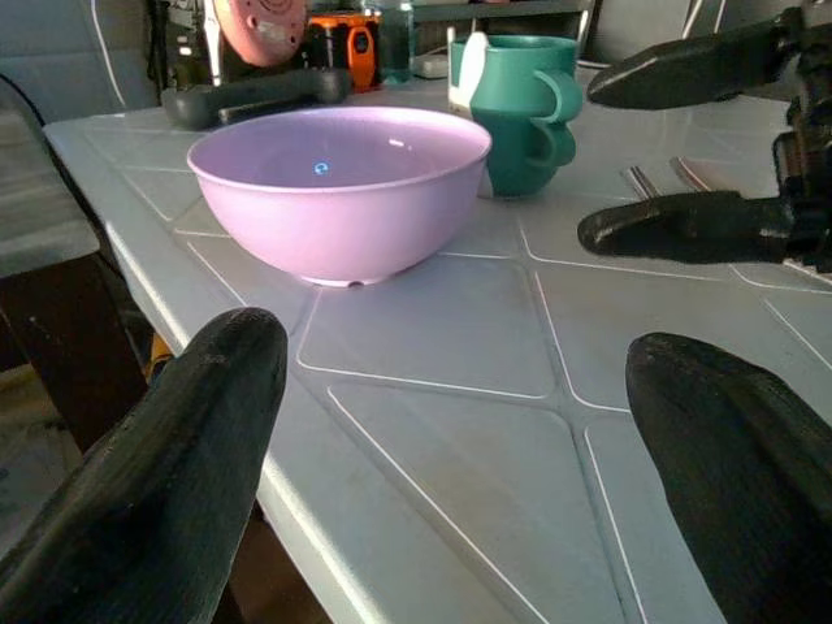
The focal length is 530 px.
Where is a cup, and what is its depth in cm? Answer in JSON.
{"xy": [512, 83], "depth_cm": 29.6}
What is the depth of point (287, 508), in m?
0.160
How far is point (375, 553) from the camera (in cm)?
14.0
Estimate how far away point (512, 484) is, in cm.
15.7
